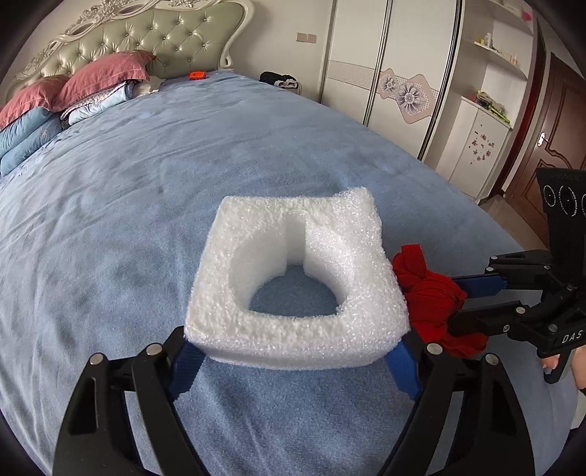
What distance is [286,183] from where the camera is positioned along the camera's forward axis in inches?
9.18

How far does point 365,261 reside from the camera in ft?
0.313

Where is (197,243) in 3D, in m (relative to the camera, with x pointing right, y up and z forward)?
(-0.076, 0.001, 0.166)

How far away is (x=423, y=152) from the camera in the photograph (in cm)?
119.9

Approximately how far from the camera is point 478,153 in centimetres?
103.6

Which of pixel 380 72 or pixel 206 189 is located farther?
pixel 380 72

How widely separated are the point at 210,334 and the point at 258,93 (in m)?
0.741

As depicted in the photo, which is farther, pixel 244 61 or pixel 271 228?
pixel 244 61

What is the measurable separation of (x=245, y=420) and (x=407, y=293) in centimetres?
12.2

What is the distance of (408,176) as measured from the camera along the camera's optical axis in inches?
11.62

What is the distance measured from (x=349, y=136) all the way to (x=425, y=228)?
0.253 m

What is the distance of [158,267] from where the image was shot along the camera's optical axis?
14.6cm

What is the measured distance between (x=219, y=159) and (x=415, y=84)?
1.500 metres

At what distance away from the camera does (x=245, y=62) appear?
1.327m

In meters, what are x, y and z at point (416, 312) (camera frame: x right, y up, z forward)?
(0.074, -0.041, 0.118)

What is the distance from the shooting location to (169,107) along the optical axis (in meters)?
0.492
